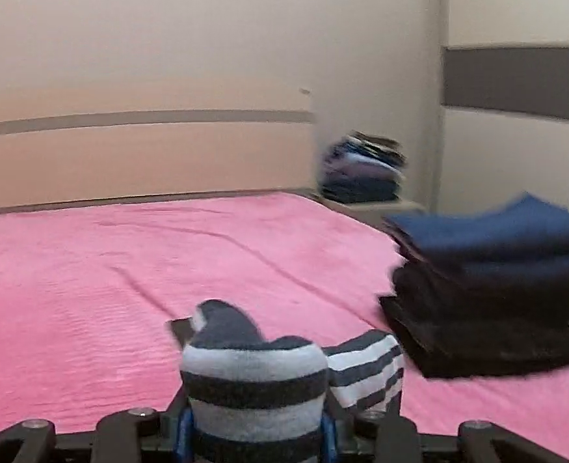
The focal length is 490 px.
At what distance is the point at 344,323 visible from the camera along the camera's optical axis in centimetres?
79.5

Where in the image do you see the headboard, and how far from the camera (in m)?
(123, 154), 1.507 m

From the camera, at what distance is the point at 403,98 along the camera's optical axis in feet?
6.556

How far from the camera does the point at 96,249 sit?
1067 millimetres

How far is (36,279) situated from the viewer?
0.875 m

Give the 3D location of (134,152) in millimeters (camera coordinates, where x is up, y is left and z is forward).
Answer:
(268, 488, 1524)

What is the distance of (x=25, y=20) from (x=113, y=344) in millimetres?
1178

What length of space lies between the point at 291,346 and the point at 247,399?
17mm

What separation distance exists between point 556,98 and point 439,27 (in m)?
0.653

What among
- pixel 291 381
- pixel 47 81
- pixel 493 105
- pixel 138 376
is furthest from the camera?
pixel 493 105

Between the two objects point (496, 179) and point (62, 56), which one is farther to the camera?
point (496, 179)

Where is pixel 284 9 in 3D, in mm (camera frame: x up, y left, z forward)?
(826, -6, 1666)

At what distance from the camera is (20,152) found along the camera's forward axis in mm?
1336

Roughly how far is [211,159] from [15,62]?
0.749m

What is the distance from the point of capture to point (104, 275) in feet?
3.032

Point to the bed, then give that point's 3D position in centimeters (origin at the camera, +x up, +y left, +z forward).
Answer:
(20,315), at (-13.3, 44.8, 72.5)

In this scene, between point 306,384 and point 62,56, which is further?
point 62,56

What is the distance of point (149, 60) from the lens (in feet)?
4.904

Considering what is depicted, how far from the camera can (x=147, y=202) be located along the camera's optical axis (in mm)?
1561
